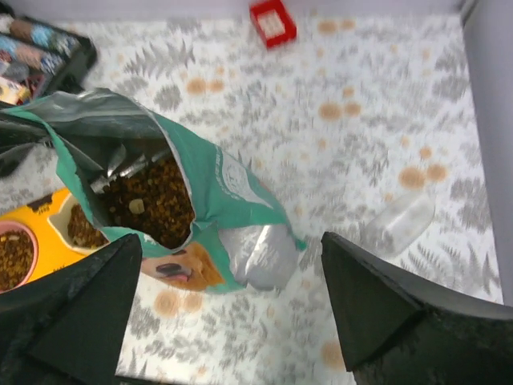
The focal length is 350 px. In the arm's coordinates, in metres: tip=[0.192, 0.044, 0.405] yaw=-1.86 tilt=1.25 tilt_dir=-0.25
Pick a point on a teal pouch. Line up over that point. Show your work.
Teal pouch: pixel (236, 254)
Spot straight below the gripper: (266, 304)
Gap right in the picture: about -0.010 m
Gap up in the picture: about 0.015 m
Picture right, in the arm's axes = (cos(yaw), sin(yaw)) = (cos(-1.86), sin(-1.86)) = (-0.285, -0.958)
Picture up, in the arm's axes = (-sin(yaw), cos(yaw)) = (0.958, -0.285)
Move = gap right * picture right + gap up * picture up = -0.010 * (-0.285, -0.958) + 0.015 * (0.958, -0.285) = (0.017, 0.005) m
Target = tip + move = (0.192, 0.044) + (0.017, 0.005) = (0.209, 0.049) m
Length of the move = sqrt(0.017^2 + 0.005^2) = 0.018 m
Lined up before the move (within 0.02 m)? 0.018 < 0.02, so yes
